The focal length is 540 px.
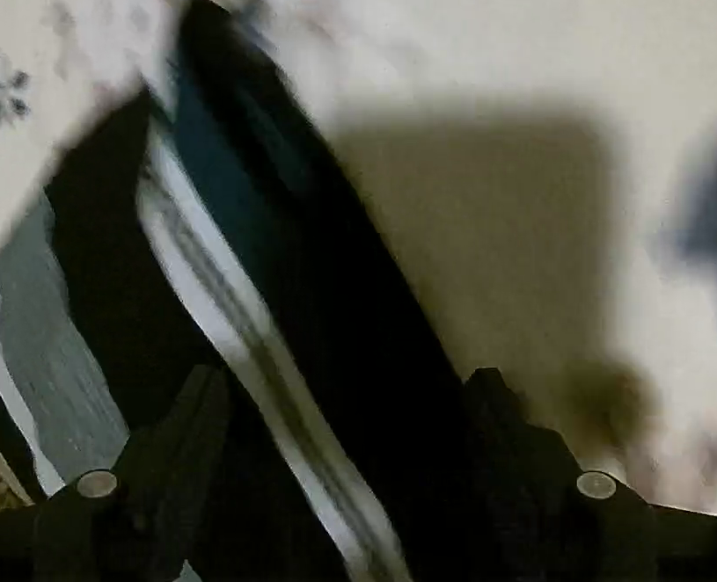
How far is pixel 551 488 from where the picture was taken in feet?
0.25

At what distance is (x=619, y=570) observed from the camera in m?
0.06

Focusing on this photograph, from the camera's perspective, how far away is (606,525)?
6.5 centimetres

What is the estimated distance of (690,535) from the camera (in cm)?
6.5

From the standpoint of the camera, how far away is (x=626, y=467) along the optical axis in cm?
16.4

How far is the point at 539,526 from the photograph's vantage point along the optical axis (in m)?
0.07
